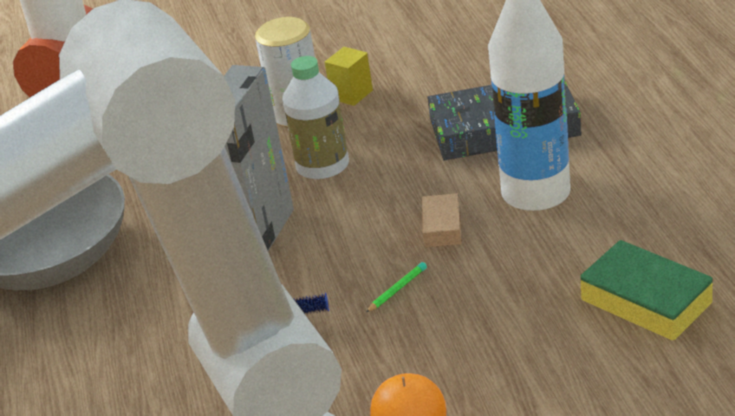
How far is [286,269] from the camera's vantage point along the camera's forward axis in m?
1.46

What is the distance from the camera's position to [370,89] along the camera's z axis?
1.73 metres

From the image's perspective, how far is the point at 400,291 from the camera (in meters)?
1.41

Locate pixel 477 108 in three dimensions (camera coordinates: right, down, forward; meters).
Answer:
(0.128, -0.116, 1.601)

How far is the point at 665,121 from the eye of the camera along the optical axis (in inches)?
62.56

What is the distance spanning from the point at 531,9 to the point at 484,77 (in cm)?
35.6

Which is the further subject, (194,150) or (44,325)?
(44,325)

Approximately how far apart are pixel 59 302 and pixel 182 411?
9.42 inches

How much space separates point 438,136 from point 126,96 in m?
0.74

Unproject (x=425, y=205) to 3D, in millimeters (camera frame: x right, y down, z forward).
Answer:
(62, -2, 1483)

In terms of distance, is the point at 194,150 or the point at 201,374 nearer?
the point at 194,150

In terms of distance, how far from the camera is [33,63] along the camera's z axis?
1.65 m

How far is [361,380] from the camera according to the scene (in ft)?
4.28

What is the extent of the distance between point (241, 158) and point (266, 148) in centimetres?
6.2

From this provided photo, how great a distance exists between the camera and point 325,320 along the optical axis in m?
1.38

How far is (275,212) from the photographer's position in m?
1.50

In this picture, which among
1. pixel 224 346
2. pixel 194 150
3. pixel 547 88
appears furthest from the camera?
pixel 547 88
